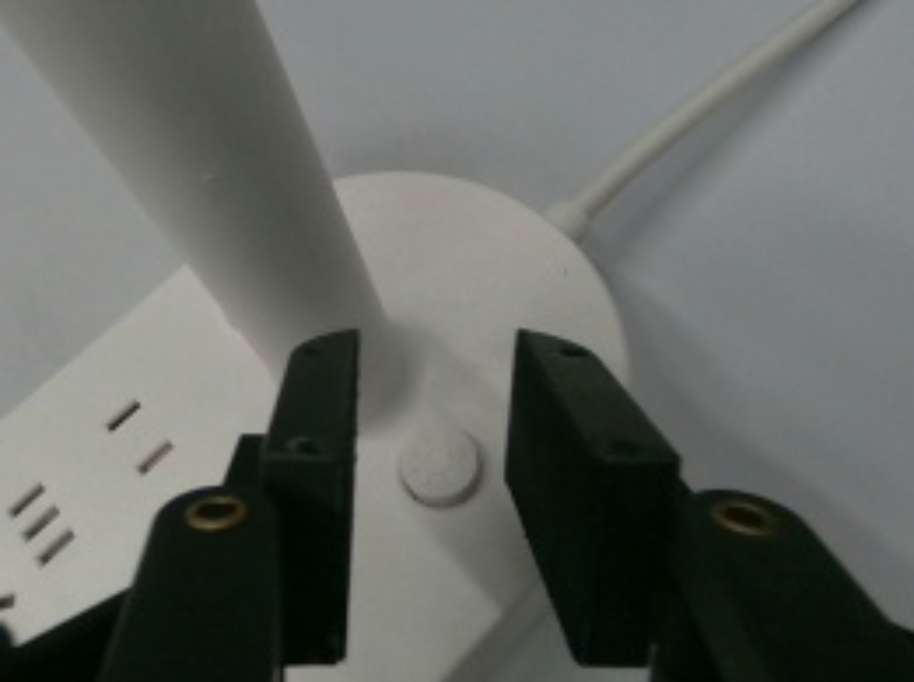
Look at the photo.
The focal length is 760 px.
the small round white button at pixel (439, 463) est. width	0.6 in
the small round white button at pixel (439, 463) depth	5.1 in
